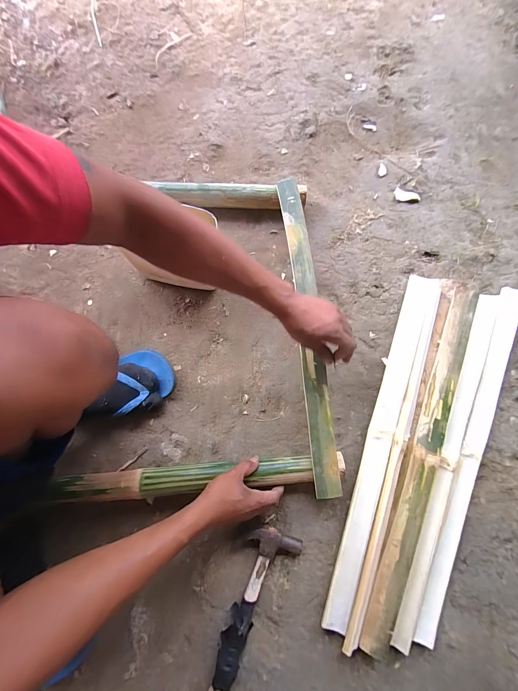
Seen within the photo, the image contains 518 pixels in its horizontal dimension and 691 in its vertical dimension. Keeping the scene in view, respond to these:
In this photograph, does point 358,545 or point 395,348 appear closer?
point 358,545

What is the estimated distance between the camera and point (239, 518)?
42.1 centimetres

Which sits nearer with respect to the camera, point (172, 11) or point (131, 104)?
point (131, 104)

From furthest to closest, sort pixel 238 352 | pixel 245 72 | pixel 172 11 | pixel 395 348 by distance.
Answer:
pixel 172 11, pixel 245 72, pixel 238 352, pixel 395 348

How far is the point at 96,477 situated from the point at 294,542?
1.178 ft

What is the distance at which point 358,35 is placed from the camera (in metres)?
0.750

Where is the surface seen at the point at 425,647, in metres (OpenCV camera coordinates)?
(0.260, 0.472, 0.435)

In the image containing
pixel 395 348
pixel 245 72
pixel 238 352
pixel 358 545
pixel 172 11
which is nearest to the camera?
pixel 358 545

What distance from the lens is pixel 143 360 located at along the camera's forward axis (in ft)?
1.820

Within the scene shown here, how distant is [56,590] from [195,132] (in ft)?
2.889

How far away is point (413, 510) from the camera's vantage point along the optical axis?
0.435 meters

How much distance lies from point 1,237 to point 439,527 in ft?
2.180

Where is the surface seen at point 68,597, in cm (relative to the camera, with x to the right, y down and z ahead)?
(-19.6, 25.8, 28.4)

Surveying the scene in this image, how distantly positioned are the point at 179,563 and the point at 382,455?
0.405 m

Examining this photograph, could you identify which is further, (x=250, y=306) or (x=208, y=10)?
(x=208, y=10)

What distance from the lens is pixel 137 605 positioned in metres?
0.484

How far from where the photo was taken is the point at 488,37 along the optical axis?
30.04 inches

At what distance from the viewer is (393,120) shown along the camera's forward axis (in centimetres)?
68.2

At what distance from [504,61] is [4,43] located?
1.488 metres

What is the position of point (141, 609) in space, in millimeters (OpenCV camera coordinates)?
(-205, 459, 482)

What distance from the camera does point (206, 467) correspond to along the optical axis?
0.485m

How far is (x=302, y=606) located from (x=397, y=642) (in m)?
0.148

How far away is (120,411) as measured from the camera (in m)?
0.524
